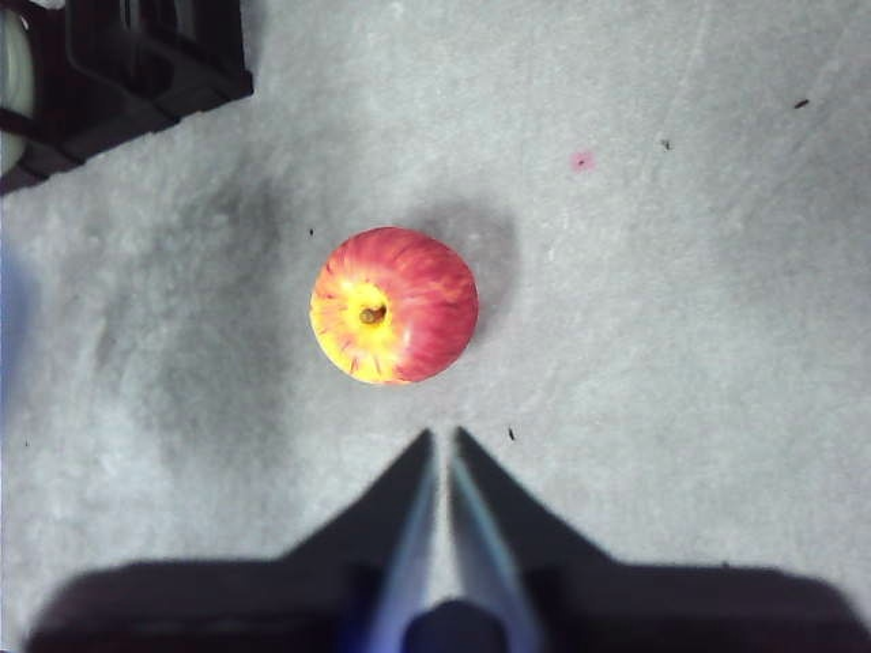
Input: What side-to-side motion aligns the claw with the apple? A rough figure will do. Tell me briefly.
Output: That's 21 millimeters left.
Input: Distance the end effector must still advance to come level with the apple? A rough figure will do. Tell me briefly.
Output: 129 millimeters from the fingertips.
